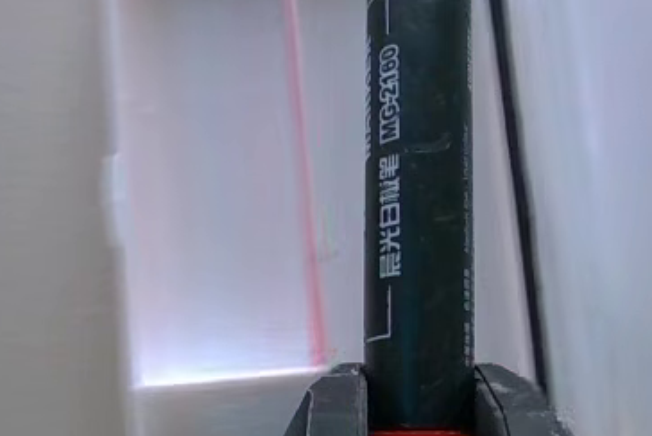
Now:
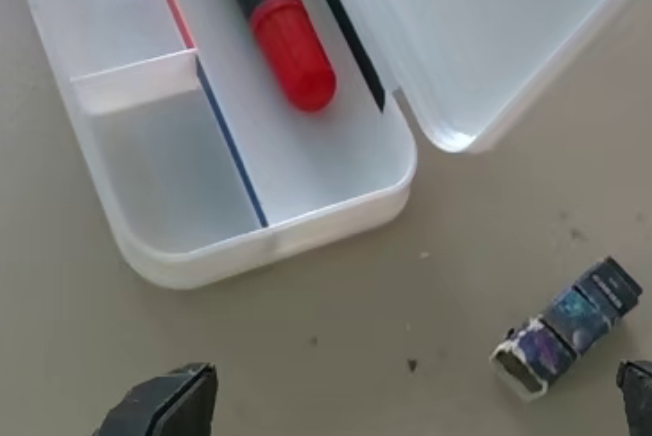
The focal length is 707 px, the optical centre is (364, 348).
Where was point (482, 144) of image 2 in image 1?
out of view
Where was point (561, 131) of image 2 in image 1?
out of view
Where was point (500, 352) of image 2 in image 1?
out of view
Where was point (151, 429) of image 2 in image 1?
on the gripper
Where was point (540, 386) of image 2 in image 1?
out of view
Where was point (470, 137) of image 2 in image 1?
out of view
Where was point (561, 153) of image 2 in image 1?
out of view
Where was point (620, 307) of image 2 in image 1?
out of view
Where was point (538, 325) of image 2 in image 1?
out of view
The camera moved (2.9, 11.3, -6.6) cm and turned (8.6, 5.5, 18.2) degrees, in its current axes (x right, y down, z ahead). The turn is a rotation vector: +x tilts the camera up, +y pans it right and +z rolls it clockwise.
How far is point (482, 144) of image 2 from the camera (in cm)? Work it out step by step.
In image 1: out of view, so can't triangulate
Depth by eye ≈ 18.1 cm
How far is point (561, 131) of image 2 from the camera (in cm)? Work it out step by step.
In image 1: out of view, so can't triangulate
Depth by eye ≈ 22.4 cm
